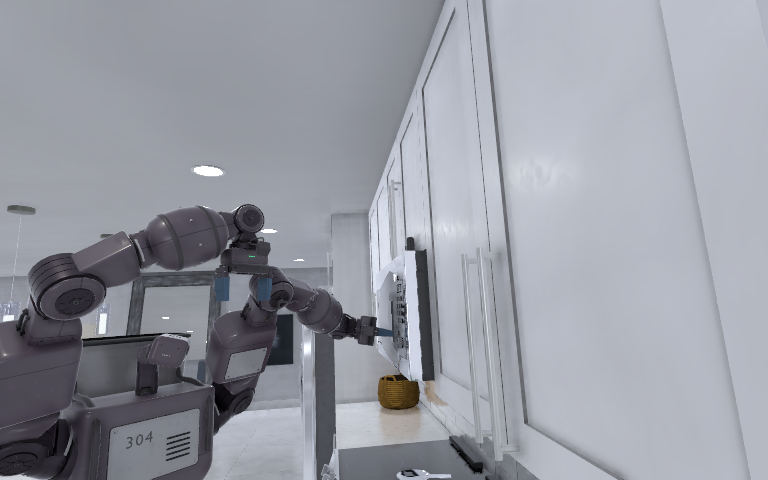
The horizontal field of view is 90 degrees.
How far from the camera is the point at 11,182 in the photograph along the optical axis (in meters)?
2.138

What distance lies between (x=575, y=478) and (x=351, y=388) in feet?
8.515

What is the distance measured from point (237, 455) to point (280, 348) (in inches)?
90.81

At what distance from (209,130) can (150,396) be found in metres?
1.108

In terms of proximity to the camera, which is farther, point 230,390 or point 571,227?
point 230,390

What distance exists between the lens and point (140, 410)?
0.899m

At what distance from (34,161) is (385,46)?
185.7 cm

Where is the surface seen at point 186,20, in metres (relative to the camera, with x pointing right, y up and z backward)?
(-0.524, 0.582, -1.022)

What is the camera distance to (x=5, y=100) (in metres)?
1.352

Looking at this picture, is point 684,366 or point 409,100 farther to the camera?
point 409,100

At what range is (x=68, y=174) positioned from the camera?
2058mm

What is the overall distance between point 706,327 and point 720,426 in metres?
0.078

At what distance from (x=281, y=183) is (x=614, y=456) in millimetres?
2197

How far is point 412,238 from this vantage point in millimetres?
1392

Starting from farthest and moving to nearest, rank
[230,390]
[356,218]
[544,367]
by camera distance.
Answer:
[356,218] → [230,390] → [544,367]

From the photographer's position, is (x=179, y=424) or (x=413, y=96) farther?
(x=413, y=96)

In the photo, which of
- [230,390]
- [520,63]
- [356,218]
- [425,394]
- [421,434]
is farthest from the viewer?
[356,218]

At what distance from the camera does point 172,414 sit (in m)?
0.950

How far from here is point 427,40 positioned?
3.742ft

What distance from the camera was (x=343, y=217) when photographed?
312.5cm

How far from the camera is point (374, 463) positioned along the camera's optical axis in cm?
173.0

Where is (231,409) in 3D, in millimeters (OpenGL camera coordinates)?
(-435, -483, -1099)

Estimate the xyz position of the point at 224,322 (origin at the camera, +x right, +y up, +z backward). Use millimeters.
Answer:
(-424, -219, -1025)
